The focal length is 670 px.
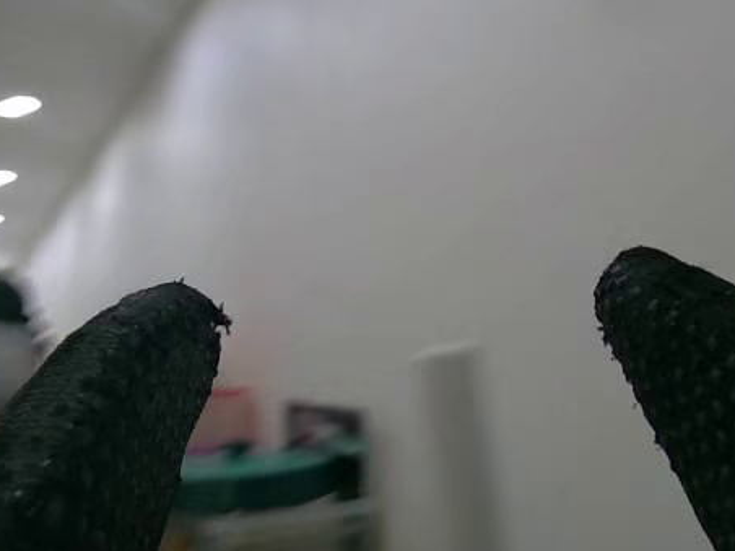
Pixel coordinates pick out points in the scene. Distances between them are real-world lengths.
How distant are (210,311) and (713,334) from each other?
0.222ft

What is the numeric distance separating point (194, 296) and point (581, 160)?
2.491 ft

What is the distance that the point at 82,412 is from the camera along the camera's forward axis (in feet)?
0.209

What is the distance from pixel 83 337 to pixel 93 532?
22 mm

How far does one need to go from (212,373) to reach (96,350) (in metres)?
0.030

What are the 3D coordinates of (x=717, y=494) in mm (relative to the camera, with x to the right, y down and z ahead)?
(39, 24, 73)

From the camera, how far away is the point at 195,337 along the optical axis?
0.092 m

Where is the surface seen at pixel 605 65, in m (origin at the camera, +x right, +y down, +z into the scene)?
(0.288, -0.253, 0.779)

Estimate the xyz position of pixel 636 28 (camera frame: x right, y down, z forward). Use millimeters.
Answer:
(320, -293, 763)

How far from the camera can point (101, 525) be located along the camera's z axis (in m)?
0.065

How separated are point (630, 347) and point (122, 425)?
0.065 meters

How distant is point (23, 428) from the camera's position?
62mm

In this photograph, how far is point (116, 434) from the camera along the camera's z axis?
0.068 meters

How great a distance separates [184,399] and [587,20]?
83.2 centimetres

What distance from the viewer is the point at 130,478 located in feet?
0.234

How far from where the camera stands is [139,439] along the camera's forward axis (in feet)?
0.239

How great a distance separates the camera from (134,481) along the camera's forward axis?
0.072m

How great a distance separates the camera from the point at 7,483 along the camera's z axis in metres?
0.057
